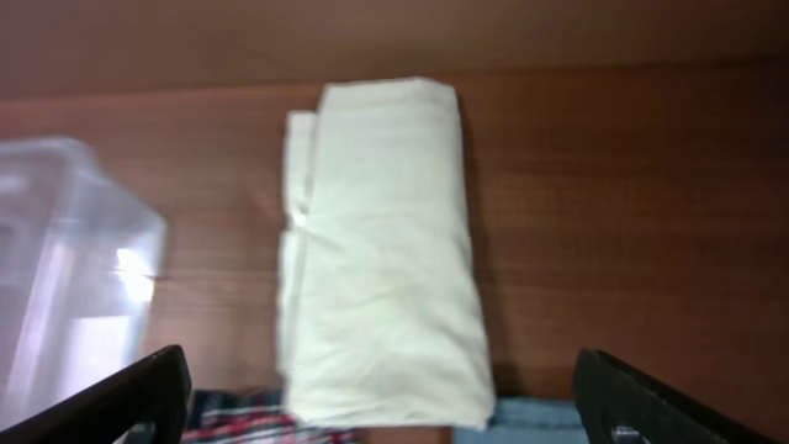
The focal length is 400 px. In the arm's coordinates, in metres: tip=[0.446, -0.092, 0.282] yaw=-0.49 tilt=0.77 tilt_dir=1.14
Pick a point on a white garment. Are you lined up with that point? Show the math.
White garment: at (385, 365)
Going straight down, the gripper lands at: (407, 365)
Gap right in the picture ≈ -0.018 m
Gap up in the picture ≈ 0.000 m
Picture right, in the arm's axes = (cos(yaw), sin(yaw)) = (cos(-0.49), sin(-0.49)) = (0.882, -0.471)
Picture up, in the arm's axes = (-sin(yaw), cos(yaw)) = (0.471, 0.882)
Move = gap right * picture right + gap up * picture up = -0.018 * (0.882, -0.471) + 0.000 * (0.471, 0.882) = (-0.016, 0.008) m
Target = tip + move = (0.446, -0.092) + (-0.016, 0.008) = (0.430, -0.084) m
Distance to move = sqrt((-0.016)^2 + 0.008^2) = 0.018 m
Lined up (within 0.02 m)? 0.018 < 0.02, so yes
